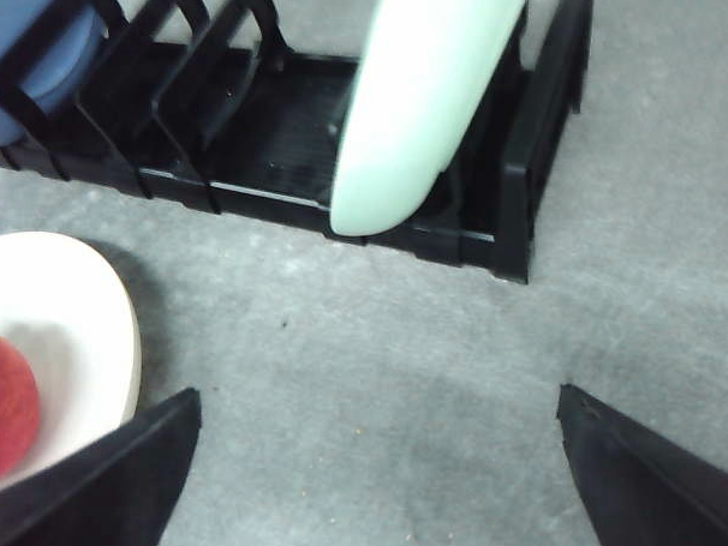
Estimate the distance that separates the white plate located at (89, 319) and the point at (323, 113). Give it in cm. Format: JSON
=> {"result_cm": 17.6}
Depth to the white plate located at (89, 319), please. Give it in cm. Format: JSON
=> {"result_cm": 29.4}
Which is farther out, the point at (548, 100) or the point at (449, 235)? Format: JSON
=> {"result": "point at (449, 235)"}
Does the camera see the point at (612, 540) at a greater distance than the point at (323, 113)? Format: JSON
=> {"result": false}
What's the camera's distance to the point at (132, 240) (cm)? Format: JSON
=> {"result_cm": 32.7}
nearer the camera? the point at (598, 463) or the point at (55, 373)
Format: JSON
=> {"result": "point at (598, 463)"}
